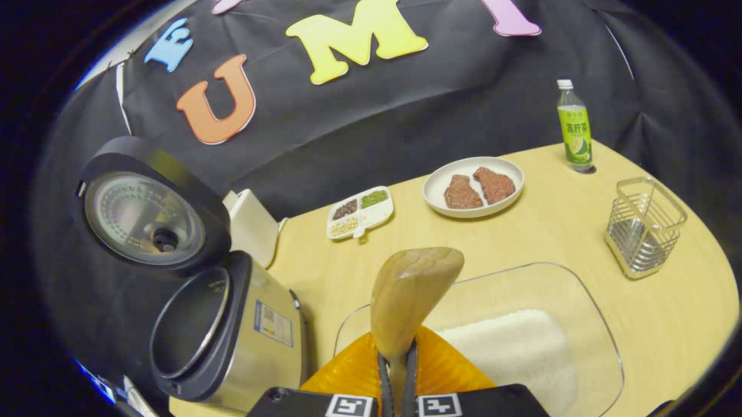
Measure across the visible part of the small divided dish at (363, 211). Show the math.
Real span ≈ 16.6 cm
Edges: (325, 228), (392, 201)
Apparent span = sqrt((392 - 325)^2 + (228 - 201)^2) = 72 px
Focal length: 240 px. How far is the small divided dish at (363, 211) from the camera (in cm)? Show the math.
Depth = focal length * real span / apparent span = 240 * 16.6 / 72 = 55.3 cm
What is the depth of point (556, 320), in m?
0.214
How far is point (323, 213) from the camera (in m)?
0.641
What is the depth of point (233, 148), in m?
0.586
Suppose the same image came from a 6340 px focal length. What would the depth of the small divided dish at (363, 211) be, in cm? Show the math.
Depth = focal length * real span / apparent span = 6340 * 16.6 / 72 = 1461.7 cm
